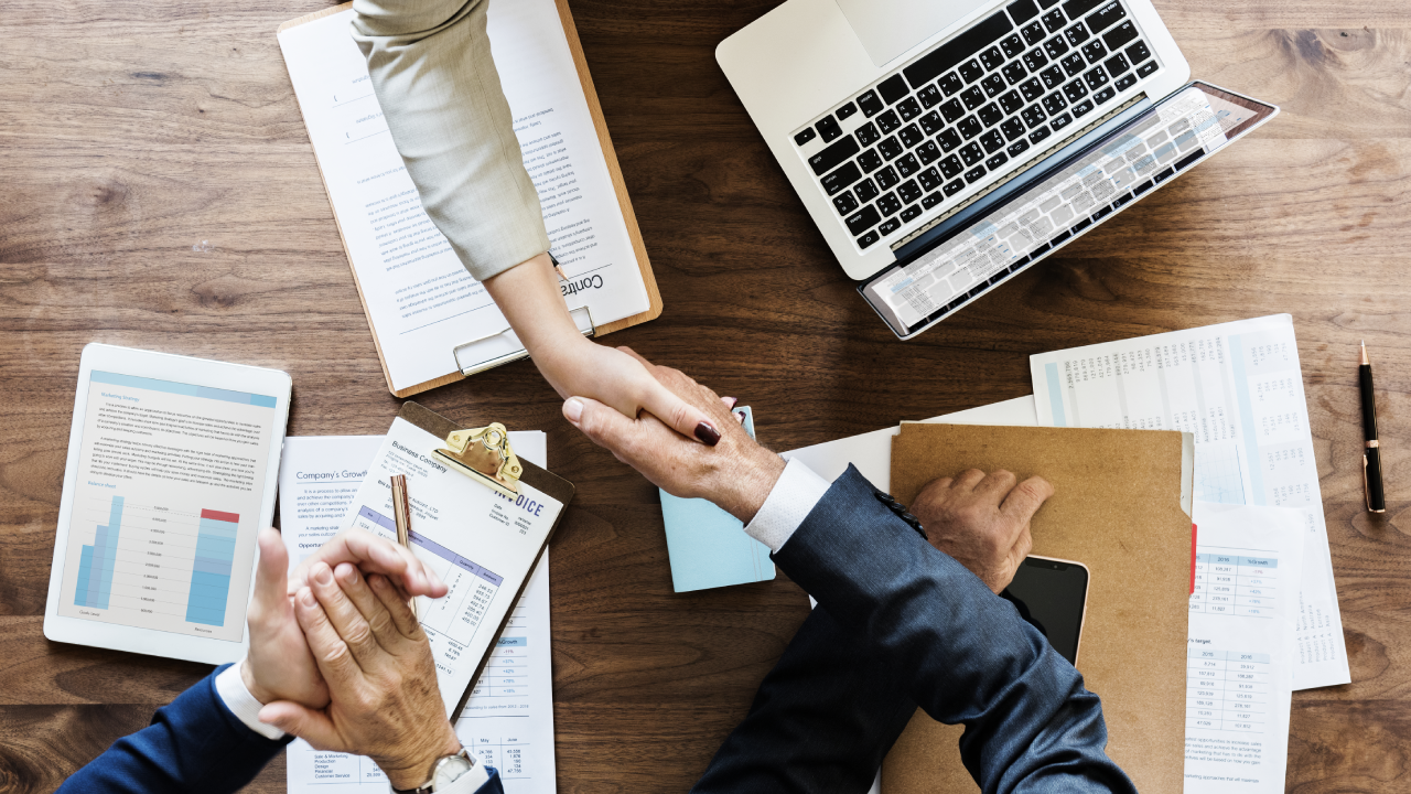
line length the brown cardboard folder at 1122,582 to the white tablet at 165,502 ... 768 millimeters
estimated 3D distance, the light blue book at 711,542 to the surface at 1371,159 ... 618 millimeters
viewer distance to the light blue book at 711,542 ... 789 millimeters
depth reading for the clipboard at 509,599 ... 789 millimeters
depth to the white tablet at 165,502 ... 790 millimeters
